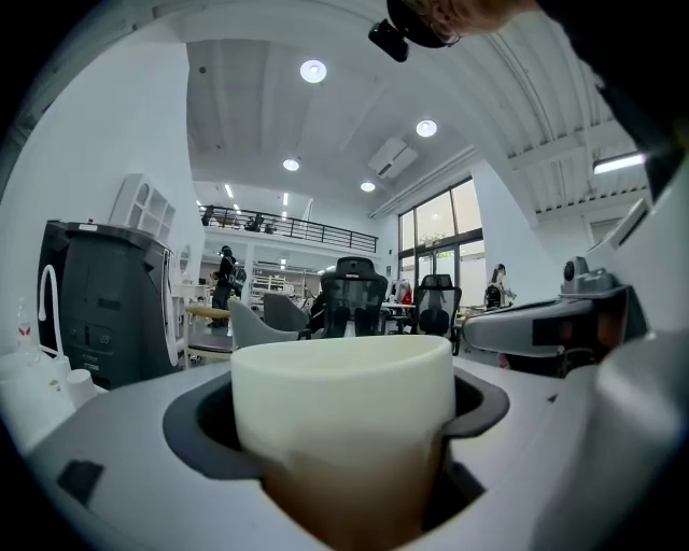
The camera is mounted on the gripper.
Of the two, the spot at x=266, y=228 and the spot at x=355, y=239, which one is farther back?
(A) the spot at x=355, y=239
(B) the spot at x=266, y=228
A

Figure out whether the spot at x=293, y=153 or the spot at x=403, y=229 is nearer the camera.
(A) the spot at x=293, y=153
(B) the spot at x=403, y=229
A

Could you tell me how far apart the spot at x=266, y=228 and the spot at x=355, y=239 really are?
(A) 1.41 m
(B) 2.23 m
(C) 3.51 m
(D) 0.90 m
C

Quick one: depth of the spot at x=235, y=203?
(A) 5.88 m
(B) 10.80 m
A

How far from the spot at x=214, y=252 is the spot at x=398, y=192?
(A) 3.00 m
(B) 4.65 m
(C) 11.18 m
(D) 7.21 m
D

What's the depth to the spot at x=214, y=252?
(A) 8.94 m
(B) 5.15 m
B

Distance of the spot at x=398, y=192 from the lens?
(A) 9.19 m
(B) 5.41 m
B

